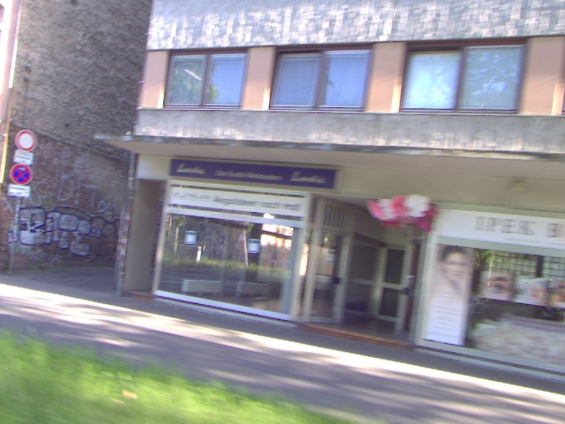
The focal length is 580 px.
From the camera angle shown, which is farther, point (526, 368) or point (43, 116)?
point (43, 116)

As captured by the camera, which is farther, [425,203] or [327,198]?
[327,198]

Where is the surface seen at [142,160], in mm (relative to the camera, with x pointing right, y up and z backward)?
(-3569, 1252, -14756)

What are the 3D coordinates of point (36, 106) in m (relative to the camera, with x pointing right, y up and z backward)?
(-7.61, 3.13, -17.74)

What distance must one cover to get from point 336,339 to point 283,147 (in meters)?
3.96

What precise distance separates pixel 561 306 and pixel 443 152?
3.67m

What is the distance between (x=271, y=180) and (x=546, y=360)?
6.51m

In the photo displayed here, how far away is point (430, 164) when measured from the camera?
11183 mm

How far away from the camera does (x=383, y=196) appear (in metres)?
12.3

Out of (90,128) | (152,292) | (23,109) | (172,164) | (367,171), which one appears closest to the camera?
(367,171)

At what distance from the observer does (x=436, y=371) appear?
10014mm

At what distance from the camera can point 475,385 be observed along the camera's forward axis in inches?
363

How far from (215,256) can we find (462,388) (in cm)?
2039

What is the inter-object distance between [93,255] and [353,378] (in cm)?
1430

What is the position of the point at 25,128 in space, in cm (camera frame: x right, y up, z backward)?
(-778, 242, -1728)

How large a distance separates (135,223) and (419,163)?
7379 mm

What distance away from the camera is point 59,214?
18.8 metres

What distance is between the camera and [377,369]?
951 cm

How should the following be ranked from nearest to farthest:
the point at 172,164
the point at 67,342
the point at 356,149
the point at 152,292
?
the point at 67,342 → the point at 356,149 → the point at 172,164 → the point at 152,292

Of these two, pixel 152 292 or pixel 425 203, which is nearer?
pixel 425 203

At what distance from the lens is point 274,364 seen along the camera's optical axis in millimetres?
8748

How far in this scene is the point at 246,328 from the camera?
12135mm

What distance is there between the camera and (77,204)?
19.5m
